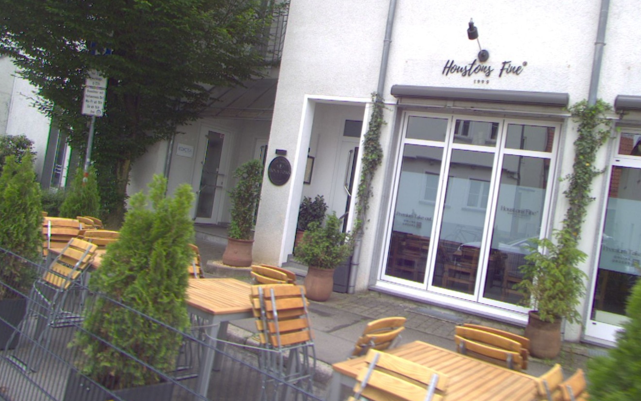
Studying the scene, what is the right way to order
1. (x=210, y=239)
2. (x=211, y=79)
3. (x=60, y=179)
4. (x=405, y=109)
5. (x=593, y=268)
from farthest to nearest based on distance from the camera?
1. (x=60, y=179)
2. (x=210, y=239)
3. (x=211, y=79)
4. (x=405, y=109)
5. (x=593, y=268)

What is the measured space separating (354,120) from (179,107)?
4033mm

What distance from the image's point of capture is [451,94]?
6.54 metres

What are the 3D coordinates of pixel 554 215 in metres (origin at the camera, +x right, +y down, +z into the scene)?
(3.07, 0.18, 6.01)

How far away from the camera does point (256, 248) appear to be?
845cm

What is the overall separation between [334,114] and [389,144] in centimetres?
209

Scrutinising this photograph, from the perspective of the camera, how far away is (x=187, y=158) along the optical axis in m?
11.1

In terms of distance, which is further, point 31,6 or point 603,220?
point 31,6

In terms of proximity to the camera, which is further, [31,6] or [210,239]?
[210,239]

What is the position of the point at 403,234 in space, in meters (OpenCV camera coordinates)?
(1.46, 0.57, 8.34)

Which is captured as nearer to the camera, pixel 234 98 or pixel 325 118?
pixel 325 118

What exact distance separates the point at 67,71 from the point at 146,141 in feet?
6.01

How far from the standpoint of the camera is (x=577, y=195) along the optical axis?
574 cm

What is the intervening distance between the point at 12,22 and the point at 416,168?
974 cm

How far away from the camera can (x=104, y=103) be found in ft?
31.1

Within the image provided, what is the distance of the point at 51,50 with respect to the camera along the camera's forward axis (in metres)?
9.24

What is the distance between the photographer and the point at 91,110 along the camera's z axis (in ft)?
31.2

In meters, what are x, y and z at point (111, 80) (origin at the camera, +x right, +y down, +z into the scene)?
(-4.07, -2.27, 10.00)

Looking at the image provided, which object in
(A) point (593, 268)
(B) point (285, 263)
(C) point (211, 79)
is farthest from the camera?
(C) point (211, 79)

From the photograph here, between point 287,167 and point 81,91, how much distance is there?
478 centimetres

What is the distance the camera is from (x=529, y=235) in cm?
637

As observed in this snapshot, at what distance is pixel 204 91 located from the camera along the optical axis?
9.34m

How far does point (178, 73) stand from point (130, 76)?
86cm
